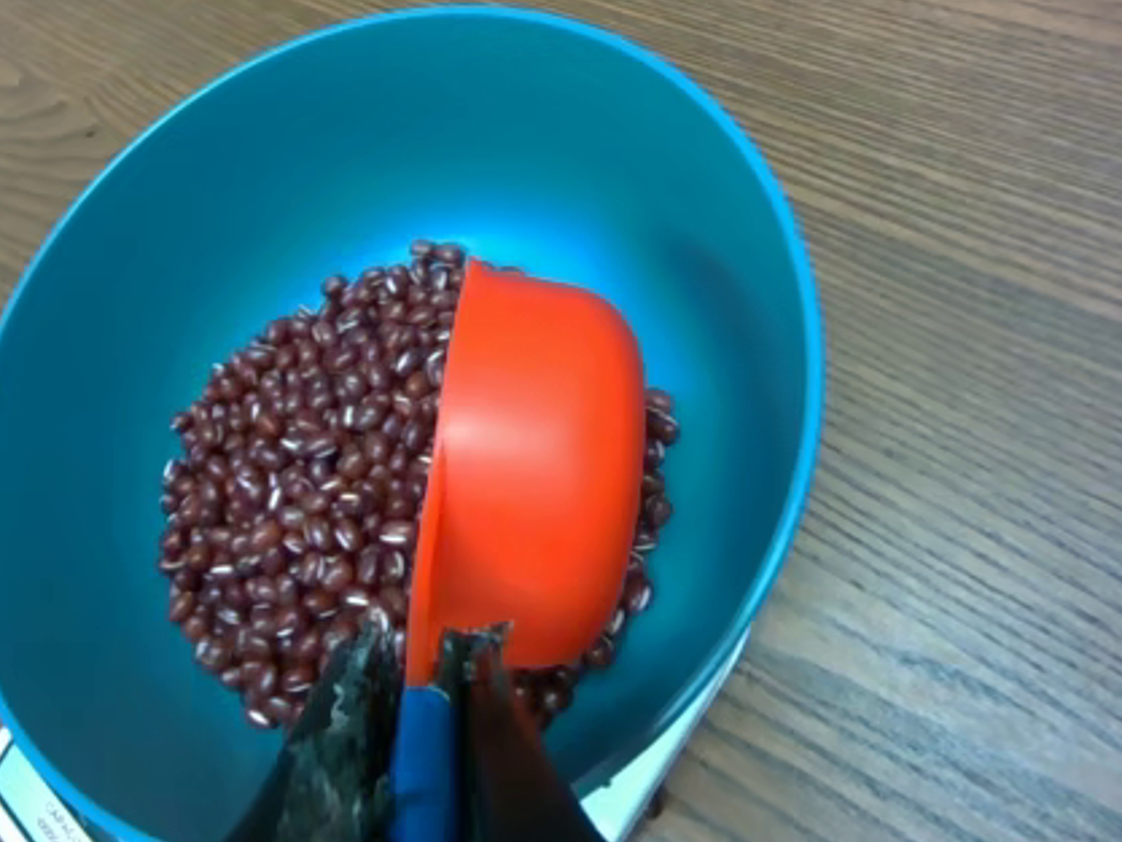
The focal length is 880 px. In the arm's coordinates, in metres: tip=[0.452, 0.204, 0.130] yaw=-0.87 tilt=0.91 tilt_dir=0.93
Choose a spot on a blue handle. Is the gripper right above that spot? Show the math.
Blue handle: pixel (423, 759)
Where the gripper would land: (562, 735)
Gap right in the picture ≈ 0.006 m (measured in the arm's xy plane; from this camera angle, the point appears left of the landing spot)
Gap up in the picture ≈ -0.009 m
Picture right, in the arm's axes = (cos(yaw), sin(yaw)) = (cos(-0.87), sin(-0.87)) = (0.645, -0.764)
Picture up, in the arm's axes = (-sin(yaw), cos(yaw)) = (0.764, 0.645)
Move = gap right × picture right + gap up × picture up = 0.006 × (0.645, -0.764) + (-0.009) × (0.764, 0.645) = (-0.003, -0.010) m
New position = tip + move = (0.452, 0.204) + (-0.003, -0.010) = (0.449, 0.194) m
Length of the move = √((-0.003)² + (-0.010)²) = 0.010 m
Lined up (within 0.02 m)? 0.010 < 0.02, so yes
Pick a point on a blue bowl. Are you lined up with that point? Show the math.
Blue bowl: pixel (482, 127)
Where the gripper would land: (562, 735)
Gap right in the picture ≈ -0.009 m
Gap up in the picture ≈ 0.131 m
Picture right, in the arm's axes = (cos(yaw), sin(yaw)) = (cos(-0.87), sin(-0.87)) = (0.645, -0.764)
Picture up, in the arm's axes = (-sin(yaw), cos(yaw)) = (0.764, 0.645)
Move = gap right × picture right + gap up × picture up = -0.009 × (0.645, -0.764) + 0.131 × (0.764, 0.645) = (0.094, 0.091) m
New position = tip + move = (0.452, 0.204) + (0.094, 0.091) = (0.546, 0.295) m
Length of the move = √(0.094² + 0.091²) = 0.131 m
Lined up (within 0.02 m)? 0.131 ≥ 0.02, so no
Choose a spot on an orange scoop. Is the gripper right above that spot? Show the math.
Orange scoop: pixel (542, 410)
Where the gripper would land: (562, 735)
Gap right in the picture ≈ 0.011 m (measured in the arm's xy plane; from this camera angle, the point appears left of the landing spot)
Gap up in the picture ≈ 0.035 m
Picture right, in the arm's axes = (cos(yaw), sin(yaw)) = (cos(-0.87), sin(-0.87)) = (0.645, -0.764)
Picture up, in the arm's axes = (-sin(yaw), cos(yaw)) = (0.764, 0.645)
Move = gap right × picture right + gap up × picture up = 0.011 × (0.645, -0.764) + 0.035 × (0.764, 0.645) = (0.034, 0.014) m
New position = tip + move = (0.452, 0.204) + (0.034, 0.014) = (0.486, 0.218) m
Length of the move = √(0.034² + 0.014²) = 0.037 m
Lined up (within 0.02 m)? 0.037 ≥ 0.02, so no
